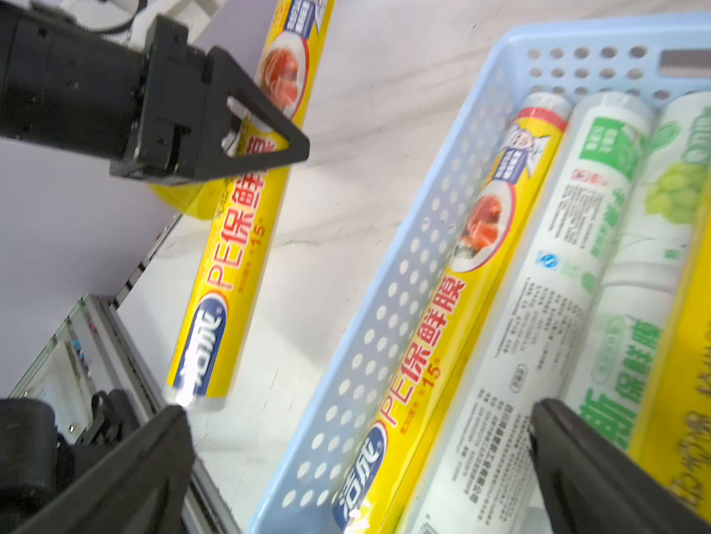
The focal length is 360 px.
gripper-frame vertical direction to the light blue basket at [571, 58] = up
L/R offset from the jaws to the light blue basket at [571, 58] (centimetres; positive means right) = 14.1
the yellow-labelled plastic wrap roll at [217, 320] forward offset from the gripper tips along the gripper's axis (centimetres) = 10.1
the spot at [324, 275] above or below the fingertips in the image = above
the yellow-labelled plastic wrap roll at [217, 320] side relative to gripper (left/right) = left
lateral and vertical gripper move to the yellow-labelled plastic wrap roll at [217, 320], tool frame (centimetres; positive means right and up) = [-8.5, -5.7]
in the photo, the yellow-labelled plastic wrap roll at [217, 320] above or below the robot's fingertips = above
